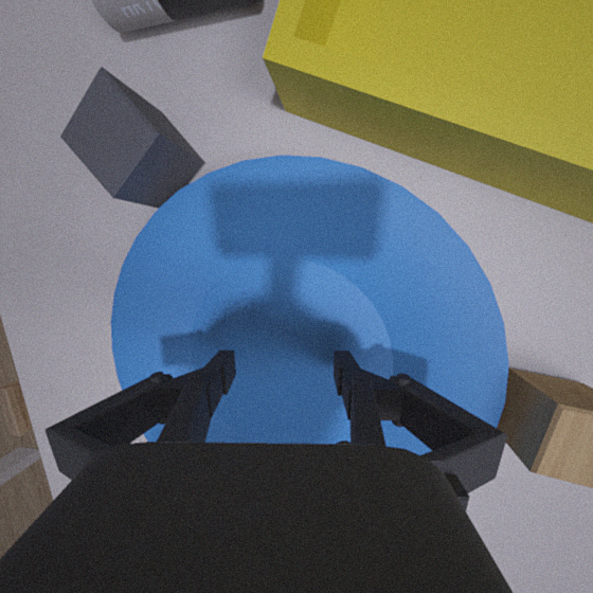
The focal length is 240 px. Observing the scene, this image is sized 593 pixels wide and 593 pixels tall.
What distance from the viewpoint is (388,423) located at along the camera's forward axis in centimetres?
12.0

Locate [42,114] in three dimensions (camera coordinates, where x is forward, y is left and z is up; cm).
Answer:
(13.5, 14.1, 10.1)

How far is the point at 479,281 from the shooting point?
0.305ft

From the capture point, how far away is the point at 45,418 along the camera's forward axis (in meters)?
0.18

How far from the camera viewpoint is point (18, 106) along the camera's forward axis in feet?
0.45

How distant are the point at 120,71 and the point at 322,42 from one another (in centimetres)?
10.3

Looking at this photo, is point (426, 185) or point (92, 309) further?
point (92, 309)

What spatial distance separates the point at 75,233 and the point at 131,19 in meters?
0.11

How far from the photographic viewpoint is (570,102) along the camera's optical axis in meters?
0.09

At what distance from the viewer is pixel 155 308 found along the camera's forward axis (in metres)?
0.13

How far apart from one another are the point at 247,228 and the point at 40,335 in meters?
0.17

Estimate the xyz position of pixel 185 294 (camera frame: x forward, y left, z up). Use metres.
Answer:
(0.129, 0.059, 0.001)

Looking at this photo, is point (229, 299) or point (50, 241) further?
point (50, 241)

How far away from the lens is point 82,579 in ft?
0.09

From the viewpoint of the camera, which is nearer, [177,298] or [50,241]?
[177,298]

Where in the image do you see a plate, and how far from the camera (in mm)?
(306, 297), 119 mm

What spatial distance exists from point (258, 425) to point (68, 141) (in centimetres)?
15.8

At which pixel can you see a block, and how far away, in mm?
(550, 426), 85 mm

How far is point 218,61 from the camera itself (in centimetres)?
11.2
